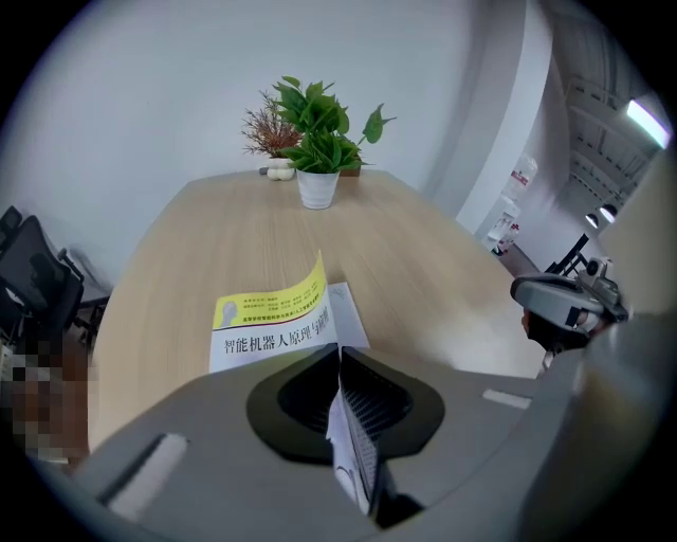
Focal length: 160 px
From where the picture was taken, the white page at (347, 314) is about 20.5cm away.
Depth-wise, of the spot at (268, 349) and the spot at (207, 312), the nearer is the spot at (268, 349).
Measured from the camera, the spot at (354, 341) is 18.2cm away.
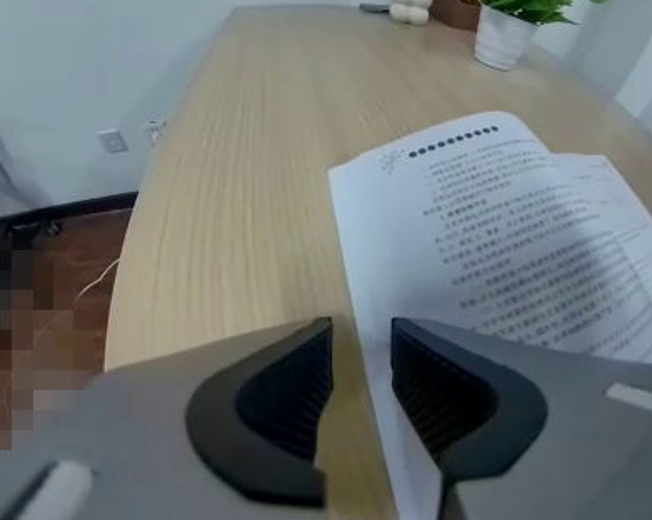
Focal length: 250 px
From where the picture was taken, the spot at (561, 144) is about 20.1cm away.
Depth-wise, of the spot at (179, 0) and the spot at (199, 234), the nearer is the spot at (199, 234).
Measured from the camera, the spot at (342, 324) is 12.7cm away.
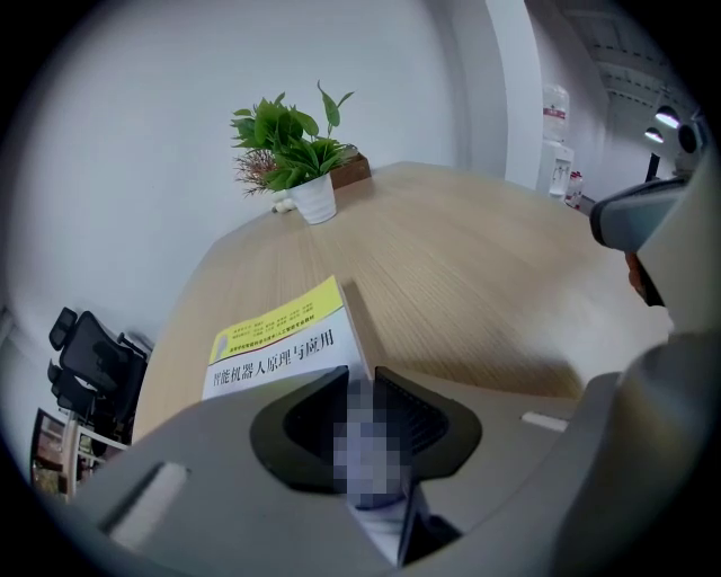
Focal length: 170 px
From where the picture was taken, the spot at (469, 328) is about 13.3cm away.
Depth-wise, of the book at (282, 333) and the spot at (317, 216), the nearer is the book at (282, 333).
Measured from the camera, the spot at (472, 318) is 13.8cm away.
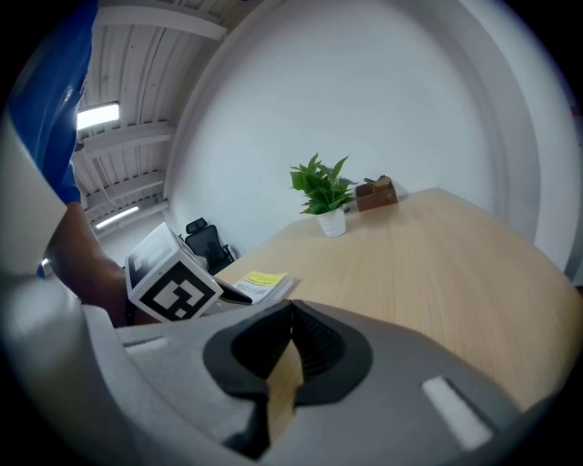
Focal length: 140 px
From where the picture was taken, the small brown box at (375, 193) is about 58.0cm away.
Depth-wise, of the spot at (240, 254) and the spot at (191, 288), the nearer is the spot at (191, 288).
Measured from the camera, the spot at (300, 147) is 83.5cm away.
